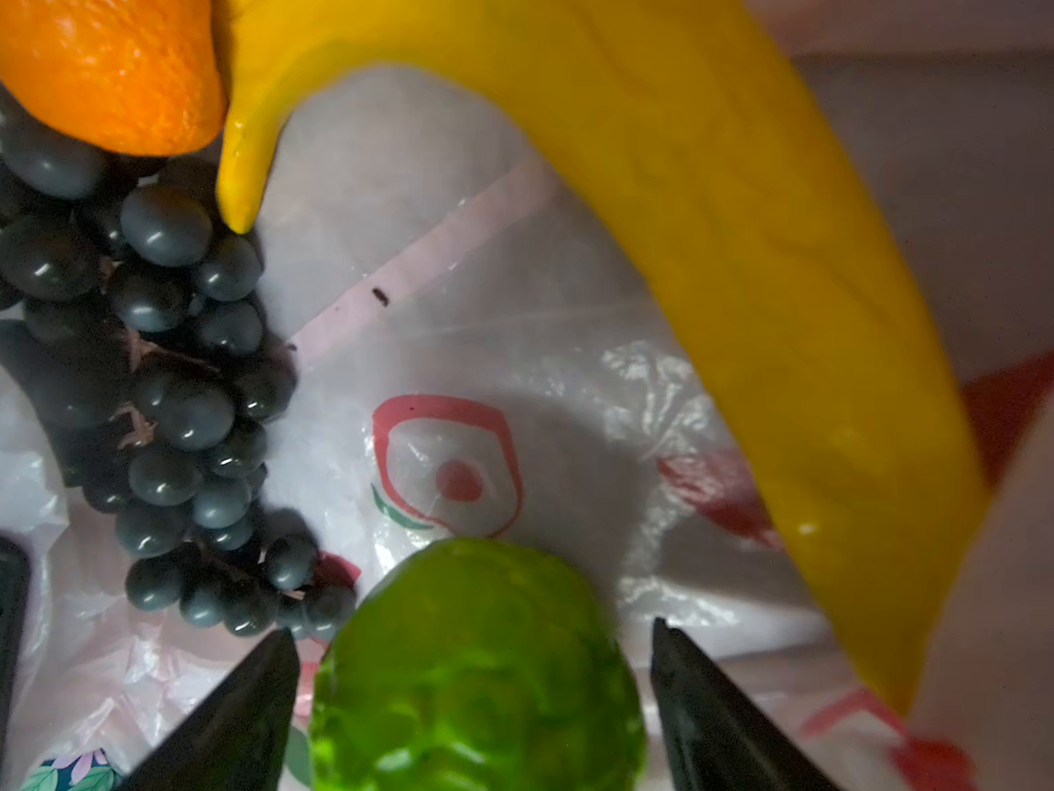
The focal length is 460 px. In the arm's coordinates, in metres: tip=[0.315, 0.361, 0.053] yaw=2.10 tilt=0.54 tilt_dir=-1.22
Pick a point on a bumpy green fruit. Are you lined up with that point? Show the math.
Bumpy green fruit: at (475, 710)
Where the gripper would land: (465, 652)
Gap right in the image ≈ 0.008 m
Gap up in the image ≈ 0.002 m
Image right, in the arm's axes = (cos(yaw), sin(yaw)) = (cos(2.10), sin(2.10)) = (-0.505, 0.863)
Image up, in the arm's axes = (-sin(yaw), cos(yaw)) = (-0.863, -0.505)
Move = gap right · image right + gap up · image up = 0.008 · (-0.505, 0.863) + 0.002 · (-0.863, -0.505) = (-0.006, 0.006) m
Goal = tip + move = (0.315, 0.361) + (-0.006, 0.006) = (0.309, 0.367) m
Distance to move = √((-0.006)² + 0.006²) = 0.008 m
Lined up (within 0.02 m)? 0.008 < 0.02, so yes
